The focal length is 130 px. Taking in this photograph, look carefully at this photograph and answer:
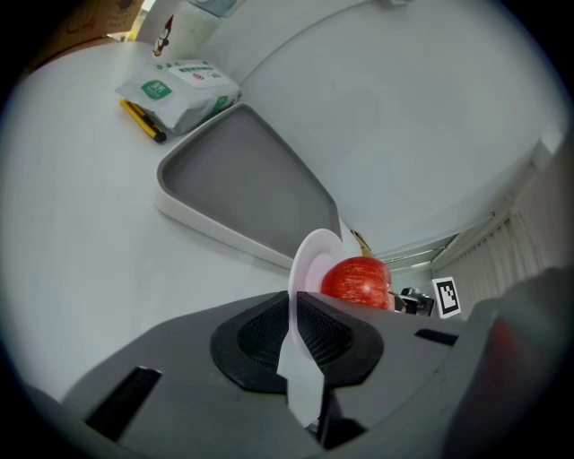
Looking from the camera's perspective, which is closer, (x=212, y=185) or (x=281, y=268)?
(x=212, y=185)

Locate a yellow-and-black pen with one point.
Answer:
[144, 121]

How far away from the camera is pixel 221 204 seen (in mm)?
147

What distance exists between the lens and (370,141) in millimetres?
391

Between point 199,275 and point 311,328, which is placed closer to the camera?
point 311,328

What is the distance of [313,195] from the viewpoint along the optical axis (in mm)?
350

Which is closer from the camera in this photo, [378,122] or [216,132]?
[216,132]

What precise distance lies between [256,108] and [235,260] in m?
0.43

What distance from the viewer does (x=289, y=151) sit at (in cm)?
30.4

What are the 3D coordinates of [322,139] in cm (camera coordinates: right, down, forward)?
(11.5, -30.3, 40.8)

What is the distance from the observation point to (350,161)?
18.82 inches

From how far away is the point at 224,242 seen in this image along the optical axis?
0.459ft

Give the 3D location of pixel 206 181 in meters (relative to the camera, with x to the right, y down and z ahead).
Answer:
(-0.094, -0.054, 0.137)

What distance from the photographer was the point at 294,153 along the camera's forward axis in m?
0.31

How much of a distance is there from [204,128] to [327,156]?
0.45 metres

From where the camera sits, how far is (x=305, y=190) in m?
0.32

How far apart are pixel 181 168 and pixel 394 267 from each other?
485.6 cm

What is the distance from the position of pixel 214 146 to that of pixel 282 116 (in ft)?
1.02
